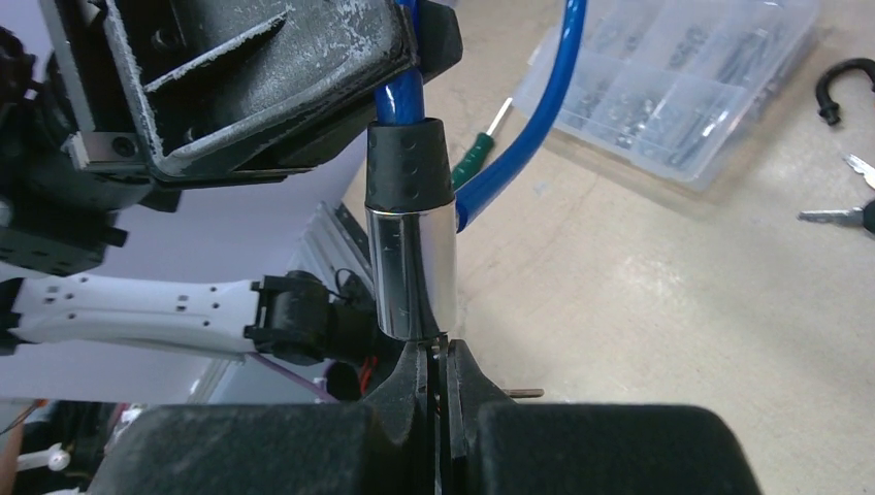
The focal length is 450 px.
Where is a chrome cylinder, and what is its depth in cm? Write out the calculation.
Location: (411, 236)
Edge pixels: (374, 276), (455, 270)
Size in the image = sqrt((455 - 374)**2 + (276 - 270)**2) = 81 px
True size ~ 2.3 cm
Depth = focal length * true size / size in the image = 450 * 2.3 / 81 = 12.8 cm
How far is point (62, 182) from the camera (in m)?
0.20
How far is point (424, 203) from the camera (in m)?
0.12
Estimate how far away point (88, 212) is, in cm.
22.1
